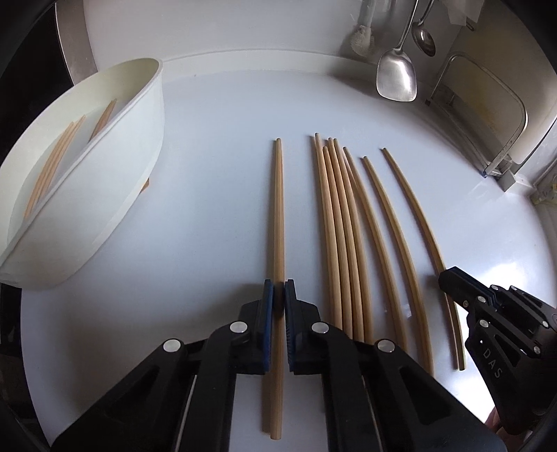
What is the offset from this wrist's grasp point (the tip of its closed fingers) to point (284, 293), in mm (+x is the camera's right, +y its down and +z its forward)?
(4, 0, -13)

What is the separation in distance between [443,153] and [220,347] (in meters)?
0.351

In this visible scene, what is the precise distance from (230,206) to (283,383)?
127 mm

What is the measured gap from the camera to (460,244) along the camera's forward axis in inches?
6.32

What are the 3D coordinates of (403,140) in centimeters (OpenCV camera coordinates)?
(16.4, -12.1, 22.7)

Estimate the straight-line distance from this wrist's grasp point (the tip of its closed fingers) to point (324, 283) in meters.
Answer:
0.031

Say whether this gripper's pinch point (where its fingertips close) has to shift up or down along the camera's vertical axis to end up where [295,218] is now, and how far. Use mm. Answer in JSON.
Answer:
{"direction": "up", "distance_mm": 45}

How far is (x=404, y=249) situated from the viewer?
0.148 metres

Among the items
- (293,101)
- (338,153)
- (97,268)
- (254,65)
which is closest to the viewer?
(97,268)

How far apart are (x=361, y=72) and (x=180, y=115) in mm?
329

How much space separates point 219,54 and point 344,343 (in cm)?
39.8

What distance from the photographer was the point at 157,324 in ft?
0.367

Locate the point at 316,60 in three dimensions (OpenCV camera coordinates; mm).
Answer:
(68, -300, 280)

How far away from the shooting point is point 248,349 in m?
0.071

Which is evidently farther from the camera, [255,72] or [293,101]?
[255,72]

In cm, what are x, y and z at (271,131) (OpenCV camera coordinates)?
(-0.7, -10.2, 20.1)

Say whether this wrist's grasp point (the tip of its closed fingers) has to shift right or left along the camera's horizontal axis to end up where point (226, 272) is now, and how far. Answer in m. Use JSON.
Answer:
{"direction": "left", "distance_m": 0.033}

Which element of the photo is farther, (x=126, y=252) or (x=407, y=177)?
(x=407, y=177)

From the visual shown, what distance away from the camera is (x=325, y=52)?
0.894 feet

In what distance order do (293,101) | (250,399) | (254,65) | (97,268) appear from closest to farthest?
(250,399) → (97,268) → (293,101) → (254,65)

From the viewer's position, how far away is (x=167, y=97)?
23.4 cm

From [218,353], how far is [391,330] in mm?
118

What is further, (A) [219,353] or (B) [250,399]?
(B) [250,399]

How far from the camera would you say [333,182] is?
0.171 m

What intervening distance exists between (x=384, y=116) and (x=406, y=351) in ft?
0.959

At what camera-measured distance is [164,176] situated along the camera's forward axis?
165 millimetres

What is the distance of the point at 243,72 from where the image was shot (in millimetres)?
279
